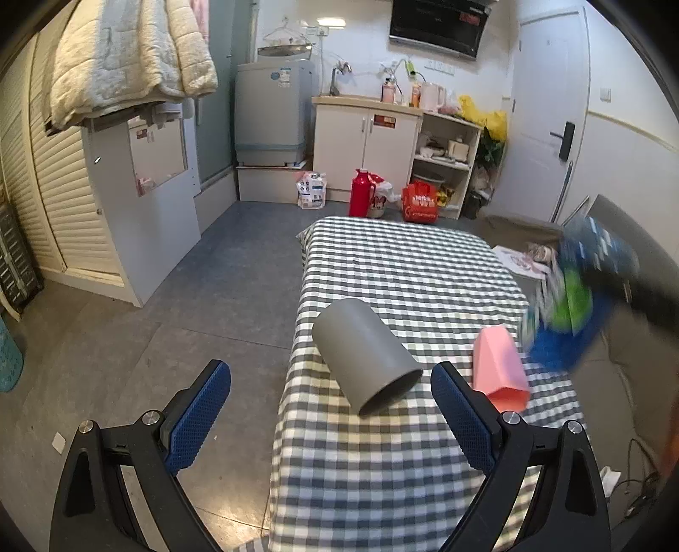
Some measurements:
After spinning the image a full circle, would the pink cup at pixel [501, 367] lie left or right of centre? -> right
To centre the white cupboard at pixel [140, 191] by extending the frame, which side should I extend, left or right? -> left
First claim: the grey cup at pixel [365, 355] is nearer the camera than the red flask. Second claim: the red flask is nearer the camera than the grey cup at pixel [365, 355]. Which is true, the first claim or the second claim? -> the first claim
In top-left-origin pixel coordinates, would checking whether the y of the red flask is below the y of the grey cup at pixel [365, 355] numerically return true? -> yes
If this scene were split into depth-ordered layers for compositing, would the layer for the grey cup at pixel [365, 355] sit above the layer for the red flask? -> yes
